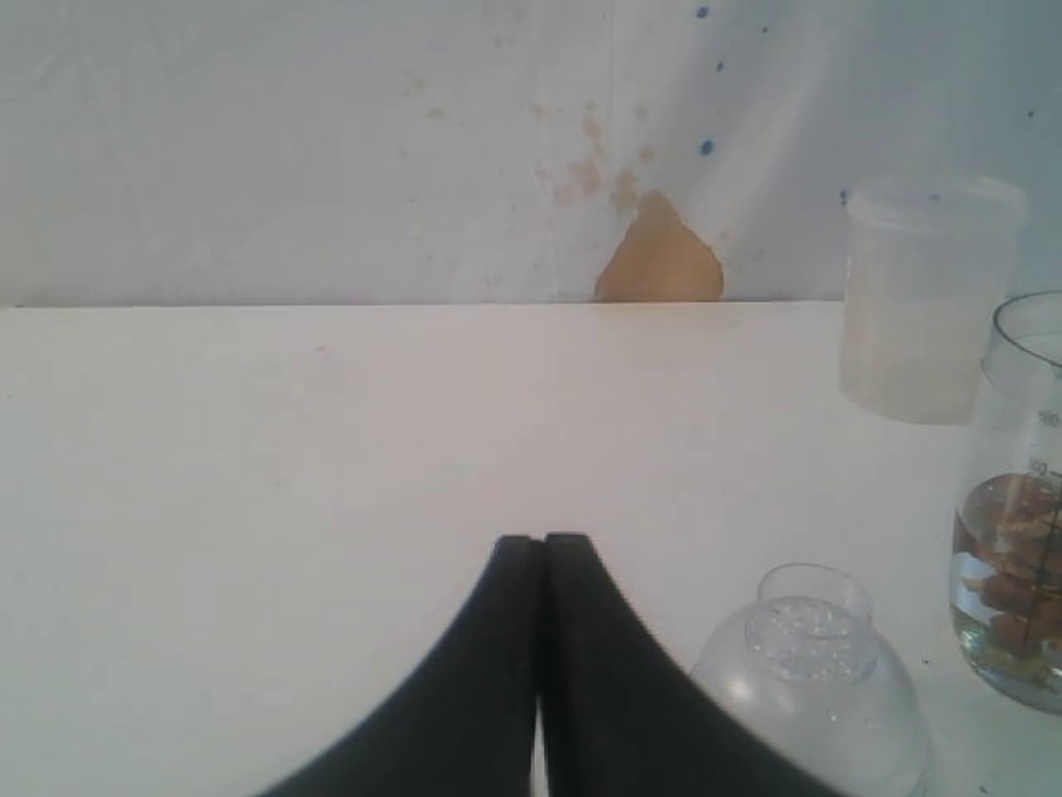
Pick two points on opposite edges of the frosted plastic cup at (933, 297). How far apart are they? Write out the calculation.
Actual span ≈ 15.3 cm
Edges: (926, 423), (940, 177)
Span in pixels = √((940 − 926)² + (423 − 177)²) = 246 px
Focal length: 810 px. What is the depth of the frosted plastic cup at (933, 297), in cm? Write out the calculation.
Depth = focal length × actual span / span in pixels = 810 × 15.3 / 246 = 50.4 cm
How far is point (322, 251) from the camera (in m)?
0.712
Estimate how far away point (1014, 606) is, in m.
0.315
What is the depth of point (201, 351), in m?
0.659
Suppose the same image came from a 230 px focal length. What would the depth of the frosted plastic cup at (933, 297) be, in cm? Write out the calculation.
Depth = focal length × actual span / span in pixels = 230 × 15.3 / 246 = 14.3 cm
